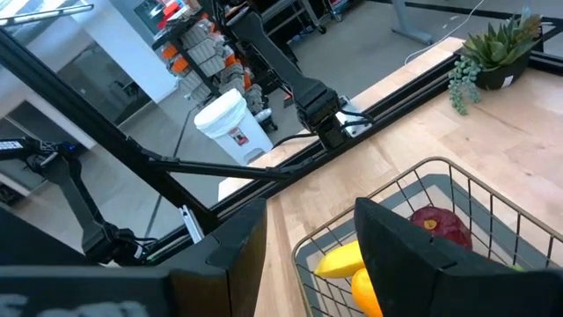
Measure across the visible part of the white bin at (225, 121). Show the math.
Actual size: about 37.1 cm
Edge pixels: (216, 141), (254, 117)
Size in the image = sqrt((254 - 216)^2 + (141 - 117)^2) = 45 px
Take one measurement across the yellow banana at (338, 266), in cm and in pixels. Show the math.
Actual size: about 3.3 cm
Edge pixels: (333, 250), (342, 277)
Size in the image = sqrt((342 - 333)^2 + (277 - 250)^2) = 28 px
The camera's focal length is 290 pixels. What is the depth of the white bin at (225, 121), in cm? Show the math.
Depth = focal length * actual size / size in the image = 290 * 37.1 / 45 = 239.1 cm
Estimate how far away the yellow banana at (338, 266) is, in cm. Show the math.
Depth = focal length * actual size / size in the image = 290 * 3.3 / 28 = 34.2 cm
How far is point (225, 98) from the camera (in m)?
2.275
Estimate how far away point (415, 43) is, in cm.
244.5
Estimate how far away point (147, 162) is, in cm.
57.5
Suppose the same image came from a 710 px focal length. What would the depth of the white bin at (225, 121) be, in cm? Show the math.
Depth = focal length * actual size / size in the image = 710 * 37.1 / 45 = 585.4 cm
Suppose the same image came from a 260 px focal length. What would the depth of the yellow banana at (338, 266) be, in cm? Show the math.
Depth = focal length * actual size / size in the image = 260 * 3.3 / 28 = 30.6 cm
